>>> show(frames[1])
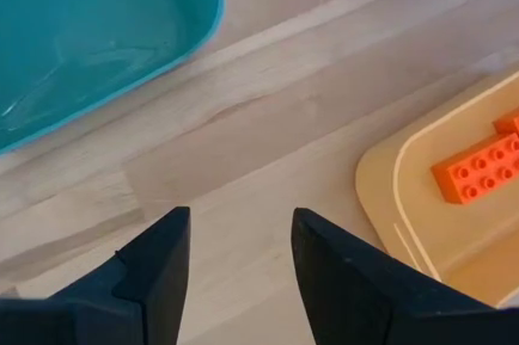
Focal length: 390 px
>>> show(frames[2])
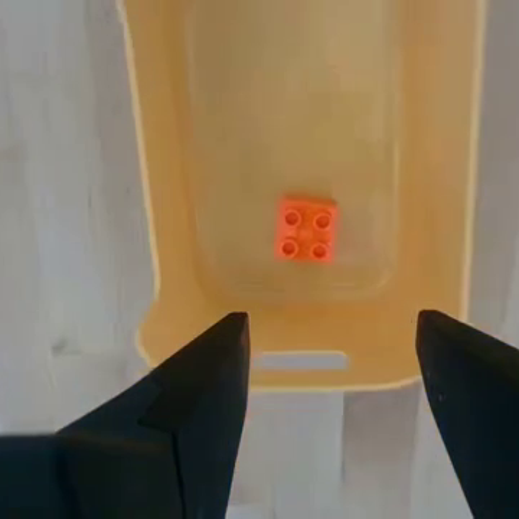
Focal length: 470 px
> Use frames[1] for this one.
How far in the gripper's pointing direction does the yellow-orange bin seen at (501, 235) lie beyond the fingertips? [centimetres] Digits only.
18.0
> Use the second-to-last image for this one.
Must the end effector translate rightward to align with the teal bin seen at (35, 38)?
no
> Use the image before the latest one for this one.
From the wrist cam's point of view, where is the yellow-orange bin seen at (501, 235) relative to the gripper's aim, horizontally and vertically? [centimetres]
right 23.4, down 11.1
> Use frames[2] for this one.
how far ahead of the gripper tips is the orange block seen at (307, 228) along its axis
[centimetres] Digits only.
14.6
